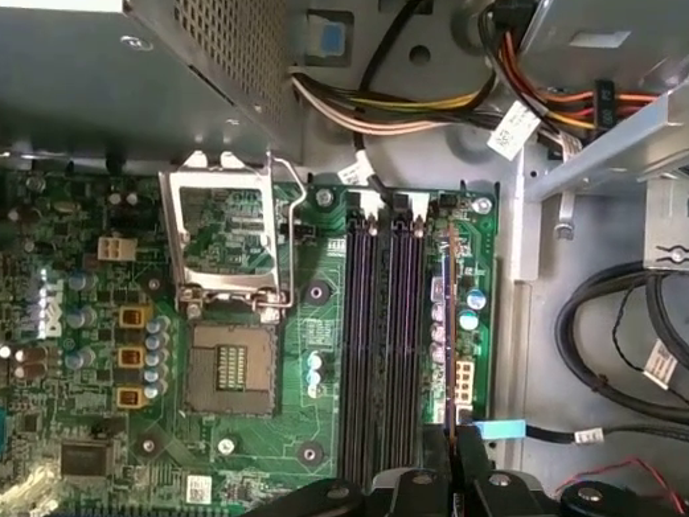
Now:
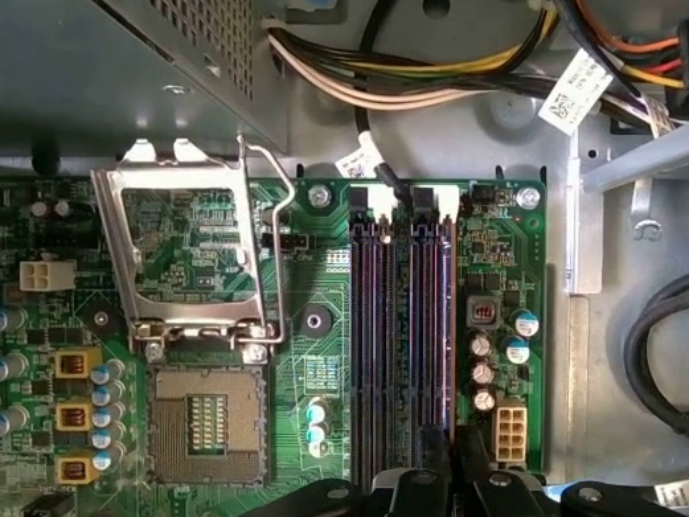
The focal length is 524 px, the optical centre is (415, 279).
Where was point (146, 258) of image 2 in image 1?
[190, 239]
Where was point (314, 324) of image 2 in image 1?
[316, 295]
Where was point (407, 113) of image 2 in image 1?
[394, 137]
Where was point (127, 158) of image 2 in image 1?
[186, 164]
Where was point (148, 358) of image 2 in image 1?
[189, 316]
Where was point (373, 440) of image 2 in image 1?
[357, 387]
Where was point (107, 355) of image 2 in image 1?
[157, 312]
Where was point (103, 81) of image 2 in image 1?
[188, 116]
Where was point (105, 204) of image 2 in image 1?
[166, 197]
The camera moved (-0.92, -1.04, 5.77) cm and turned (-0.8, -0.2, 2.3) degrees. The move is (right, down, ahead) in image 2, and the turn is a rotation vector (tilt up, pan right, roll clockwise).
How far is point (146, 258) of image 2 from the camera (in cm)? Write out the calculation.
Same point in image 1: (190, 239)
Lens distortion: small
Without the rotation = (190, 239) rotated by (0.8, 0.2, -2.3) degrees = (190, 241)
Disparity in x = 190 - 146 = 44 px
Pixels from centre = 190 - 415 = -225 px
Depth = (focal length · move right - pixels from centre · move ahead) / disparity = (524 · (-0.92) - (-225) · 5.77) / 44 = (-482.08 - (-1298.25)) / 44 = 816.17 / 44 = 18.5 cm
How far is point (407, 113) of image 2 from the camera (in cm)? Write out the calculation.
Same point in image 1: (394, 137)
Lens distortion: small
Without the rotation = (394, 137) rotated by (0.8, 0.2, -2.3) degrees = (390, 130)
Disparity in x = 390 - 407 = -17 px
Pixels from centre = 390 - 415 = -25 px
Depth = (focal length · move right - pixels from centre · move ahead) / disparity = (524 · (-0.92) - (-25) · 5.77) / (-17) = (-482.08 - (-144.25)) / (-17) = -337.83 / (-17) = 19.9 cm
